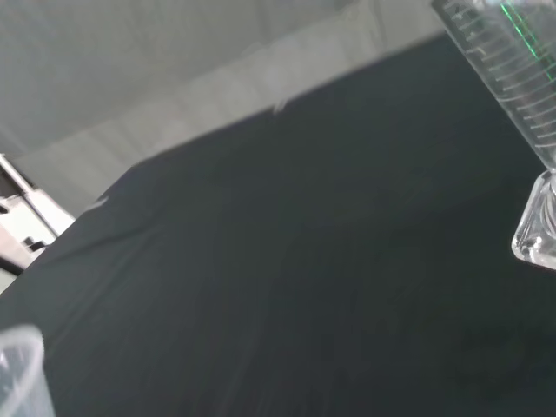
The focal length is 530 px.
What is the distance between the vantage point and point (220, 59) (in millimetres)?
1826

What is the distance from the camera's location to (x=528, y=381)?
0.231m

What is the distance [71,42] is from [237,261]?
5.581ft

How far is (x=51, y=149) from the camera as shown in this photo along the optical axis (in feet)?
7.203

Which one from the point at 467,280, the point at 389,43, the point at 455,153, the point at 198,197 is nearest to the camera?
the point at 467,280

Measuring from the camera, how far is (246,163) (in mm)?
696

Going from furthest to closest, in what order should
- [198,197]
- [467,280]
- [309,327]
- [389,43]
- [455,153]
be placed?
[389,43], [198,197], [455,153], [309,327], [467,280]

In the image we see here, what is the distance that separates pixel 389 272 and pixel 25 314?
460 millimetres

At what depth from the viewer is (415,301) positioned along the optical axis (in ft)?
1.019

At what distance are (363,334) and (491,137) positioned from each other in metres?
0.219

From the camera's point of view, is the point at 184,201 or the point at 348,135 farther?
the point at 184,201

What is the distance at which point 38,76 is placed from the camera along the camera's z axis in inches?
78.45

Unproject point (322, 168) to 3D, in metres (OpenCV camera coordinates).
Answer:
(0.044, -0.043, 0.555)

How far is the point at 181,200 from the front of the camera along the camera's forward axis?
0.699 m

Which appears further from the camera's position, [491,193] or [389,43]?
[389,43]

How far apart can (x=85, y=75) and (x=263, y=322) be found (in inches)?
71.86

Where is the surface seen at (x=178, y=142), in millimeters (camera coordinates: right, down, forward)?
(-395, -261, 2057)

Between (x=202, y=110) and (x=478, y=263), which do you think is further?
(x=202, y=110)

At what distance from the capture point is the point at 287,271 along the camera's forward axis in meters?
0.410

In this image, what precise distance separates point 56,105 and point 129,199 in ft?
4.692

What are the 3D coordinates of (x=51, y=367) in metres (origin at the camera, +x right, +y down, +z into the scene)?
(-0.200, 0.139, 0.470)

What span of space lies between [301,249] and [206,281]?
0.094m

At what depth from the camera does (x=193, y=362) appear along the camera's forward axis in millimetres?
368
